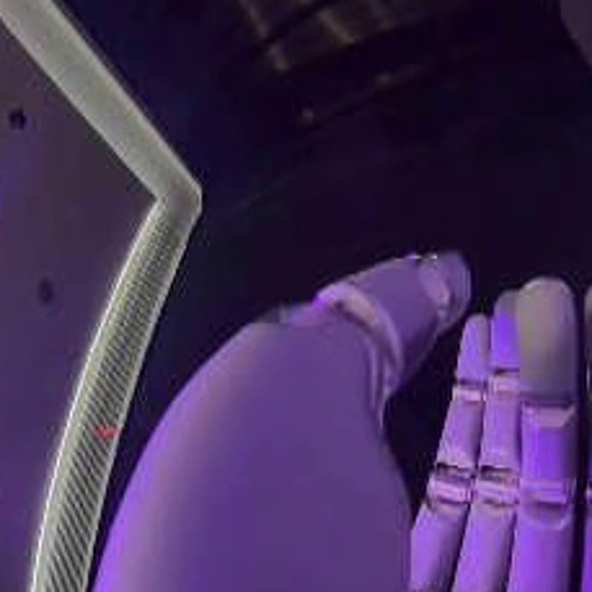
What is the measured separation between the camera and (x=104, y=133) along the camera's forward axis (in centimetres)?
166.6

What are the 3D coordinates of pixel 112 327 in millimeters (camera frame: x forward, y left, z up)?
(1433, 784, -70)

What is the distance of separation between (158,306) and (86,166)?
0.665 m

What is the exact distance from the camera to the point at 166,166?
179.2cm

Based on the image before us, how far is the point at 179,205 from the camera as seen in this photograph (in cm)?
175.8

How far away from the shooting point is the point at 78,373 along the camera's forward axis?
1.322 m

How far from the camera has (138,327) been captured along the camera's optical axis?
149.1 centimetres

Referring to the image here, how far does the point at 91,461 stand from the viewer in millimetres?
1242

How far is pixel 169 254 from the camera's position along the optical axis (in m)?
1.653

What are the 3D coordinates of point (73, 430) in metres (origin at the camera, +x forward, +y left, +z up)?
(1.246, 0.908, -0.366)

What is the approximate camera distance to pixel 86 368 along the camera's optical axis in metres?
1.338

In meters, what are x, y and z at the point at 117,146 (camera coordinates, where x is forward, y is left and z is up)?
(1.686, 0.904, 0.626)

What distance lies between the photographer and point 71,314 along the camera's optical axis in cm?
136.6
